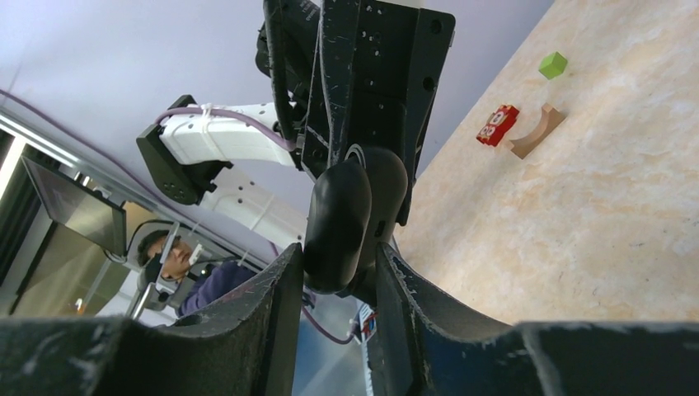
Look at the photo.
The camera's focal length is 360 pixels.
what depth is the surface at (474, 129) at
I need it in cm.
69.8 centimetres
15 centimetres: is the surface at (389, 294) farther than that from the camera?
no
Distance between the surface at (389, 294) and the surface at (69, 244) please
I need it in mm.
4632 millimetres
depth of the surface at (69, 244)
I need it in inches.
144.4 inches
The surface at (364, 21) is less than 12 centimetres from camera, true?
no
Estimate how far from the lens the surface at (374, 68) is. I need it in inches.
8.0 inches
